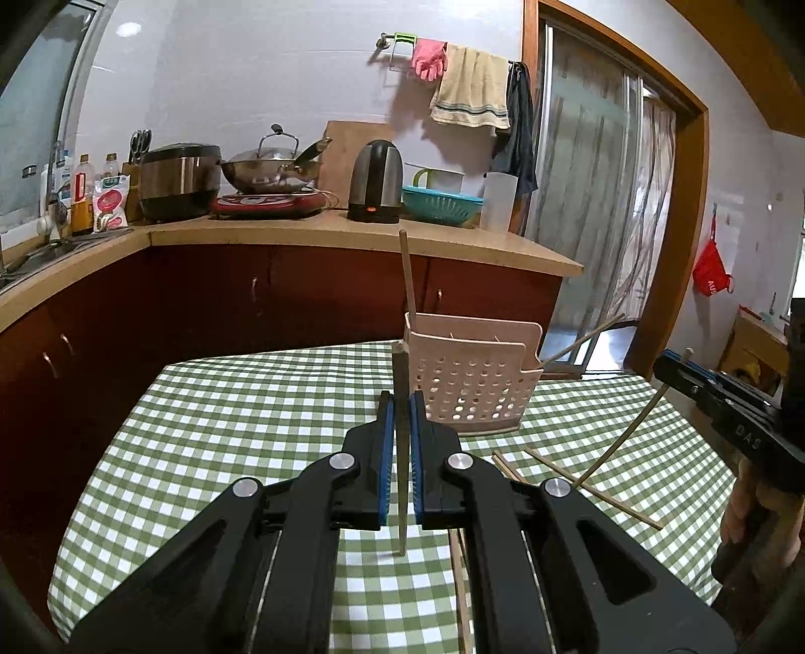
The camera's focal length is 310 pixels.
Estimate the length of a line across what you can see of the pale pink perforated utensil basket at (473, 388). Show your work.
Physical size: about 15.9 cm
Edges: (466, 436), (476, 317)
Size in the image = sqrt((476 - 466)^2 + (436 - 317)^2) = 119 px
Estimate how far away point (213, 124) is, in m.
0.905
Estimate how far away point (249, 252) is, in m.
0.633
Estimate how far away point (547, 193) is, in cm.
141.2
